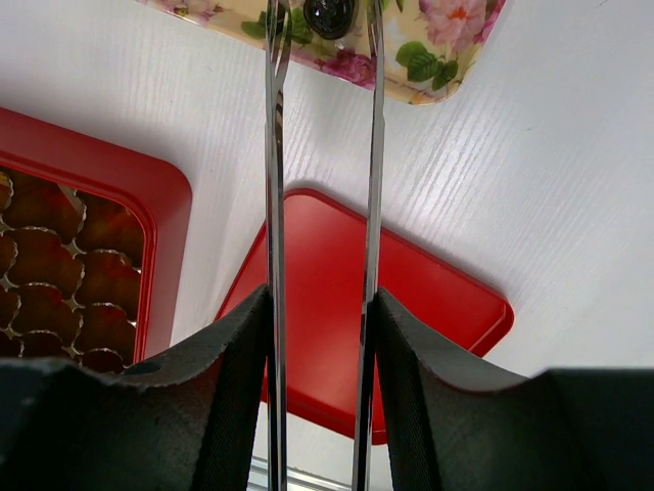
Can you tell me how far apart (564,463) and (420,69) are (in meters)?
0.214

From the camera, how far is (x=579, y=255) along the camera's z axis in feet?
0.851

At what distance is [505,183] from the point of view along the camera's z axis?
24.1 cm

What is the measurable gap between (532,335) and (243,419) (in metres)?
0.263

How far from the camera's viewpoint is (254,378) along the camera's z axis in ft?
0.347

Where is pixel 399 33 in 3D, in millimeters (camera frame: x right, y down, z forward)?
(37, -110, 206)

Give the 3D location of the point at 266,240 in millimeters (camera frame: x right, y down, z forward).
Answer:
(-42, -3, 267)

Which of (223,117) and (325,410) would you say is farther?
(325,410)

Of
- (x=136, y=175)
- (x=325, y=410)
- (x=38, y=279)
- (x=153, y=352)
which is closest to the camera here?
(x=136, y=175)

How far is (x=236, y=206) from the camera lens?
0.264 m

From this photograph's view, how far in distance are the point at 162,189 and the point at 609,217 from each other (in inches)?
10.67

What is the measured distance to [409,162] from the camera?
24.0 centimetres

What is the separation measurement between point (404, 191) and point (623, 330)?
19.4 centimetres

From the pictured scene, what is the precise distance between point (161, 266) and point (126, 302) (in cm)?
4.1

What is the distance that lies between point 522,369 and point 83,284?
320 millimetres

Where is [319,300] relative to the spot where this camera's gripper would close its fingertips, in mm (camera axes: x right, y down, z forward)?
(-4, 22, 141)

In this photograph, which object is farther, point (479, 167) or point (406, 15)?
point (479, 167)

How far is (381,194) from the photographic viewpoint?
0.815 ft

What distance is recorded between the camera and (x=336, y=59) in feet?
0.685

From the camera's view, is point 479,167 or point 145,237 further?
point 479,167

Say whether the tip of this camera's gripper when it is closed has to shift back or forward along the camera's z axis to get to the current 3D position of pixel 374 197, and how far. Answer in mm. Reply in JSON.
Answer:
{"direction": "forward", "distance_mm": 98}

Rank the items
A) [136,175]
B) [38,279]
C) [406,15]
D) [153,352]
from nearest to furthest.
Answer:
[406,15], [136,175], [38,279], [153,352]

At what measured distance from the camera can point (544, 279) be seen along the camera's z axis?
0.270 metres

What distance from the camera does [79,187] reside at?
20.1 centimetres

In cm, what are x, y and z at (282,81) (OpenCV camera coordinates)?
(-2.5, -9.0, 22.0)

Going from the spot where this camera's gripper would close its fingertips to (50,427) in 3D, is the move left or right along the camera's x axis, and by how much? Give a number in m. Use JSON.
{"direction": "left", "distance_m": 0.022}

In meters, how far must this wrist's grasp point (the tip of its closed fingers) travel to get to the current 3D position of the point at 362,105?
0.126
